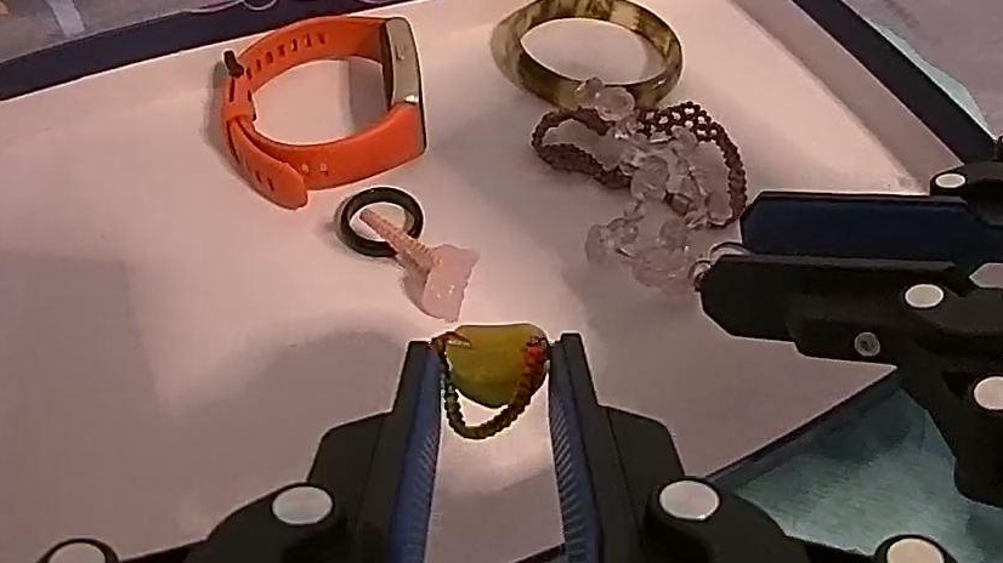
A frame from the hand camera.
How wide does the hand have to open to take the orange watch at [276, 169] in centimeters? Reply in plain English.
I'd say 5.9 cm.

The yellow pendant at [485, 360] or the orange watch at [276, 169], which one's closer? Reply in plain English.
The yellow pendant is nearer.

